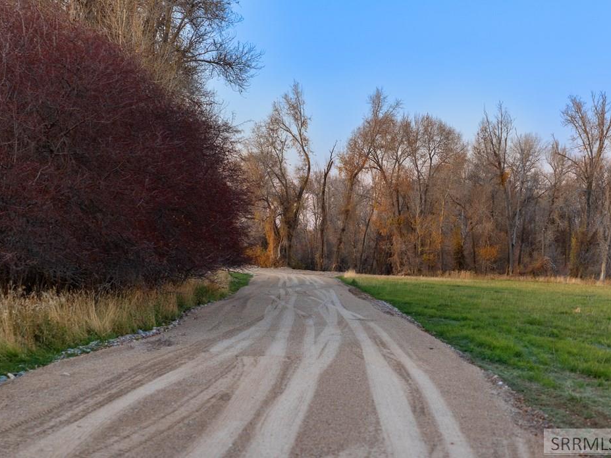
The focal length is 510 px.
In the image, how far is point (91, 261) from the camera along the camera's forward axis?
36.1ft

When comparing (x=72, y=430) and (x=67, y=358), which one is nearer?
(x=72, y=430)

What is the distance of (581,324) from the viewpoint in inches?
506

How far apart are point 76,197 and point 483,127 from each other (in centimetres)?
4883

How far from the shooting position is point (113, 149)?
11.0 m

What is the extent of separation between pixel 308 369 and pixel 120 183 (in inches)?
246

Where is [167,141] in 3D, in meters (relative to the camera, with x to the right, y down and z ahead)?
(-3.34, -2.11, 12.24)

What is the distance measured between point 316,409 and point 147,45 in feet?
51.4

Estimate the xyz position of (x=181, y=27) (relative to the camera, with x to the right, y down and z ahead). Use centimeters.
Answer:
(-567, -922, 2310)

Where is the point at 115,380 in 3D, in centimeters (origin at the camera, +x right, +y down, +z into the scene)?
(-241, 192, 641)

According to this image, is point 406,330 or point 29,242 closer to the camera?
point 29,242

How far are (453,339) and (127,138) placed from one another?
853 cm

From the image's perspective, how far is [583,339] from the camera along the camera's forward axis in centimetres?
1063

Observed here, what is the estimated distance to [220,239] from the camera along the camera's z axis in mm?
15600

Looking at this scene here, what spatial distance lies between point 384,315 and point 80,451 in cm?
1049

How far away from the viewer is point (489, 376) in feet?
24.0

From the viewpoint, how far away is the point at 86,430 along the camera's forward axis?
185 inches

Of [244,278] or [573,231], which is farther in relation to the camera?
[573,231]

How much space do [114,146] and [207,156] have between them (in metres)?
4.21

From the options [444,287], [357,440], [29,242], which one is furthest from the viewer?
[444,287]

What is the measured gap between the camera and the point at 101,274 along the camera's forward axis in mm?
12093

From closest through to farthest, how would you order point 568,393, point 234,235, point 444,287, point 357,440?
1. point 357,440
2. point 568,393
3. point 234,235
4. point 444,287

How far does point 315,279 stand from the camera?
103ft
